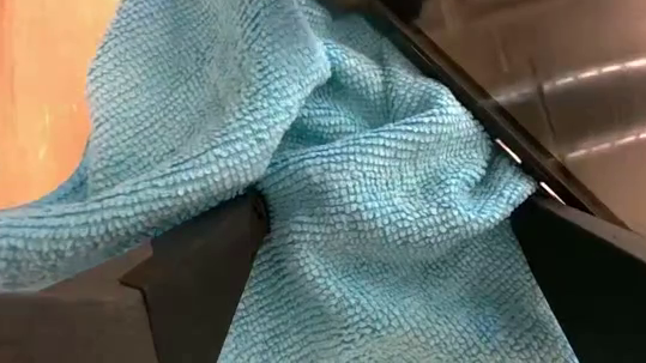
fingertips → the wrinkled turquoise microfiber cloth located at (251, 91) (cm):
5.2
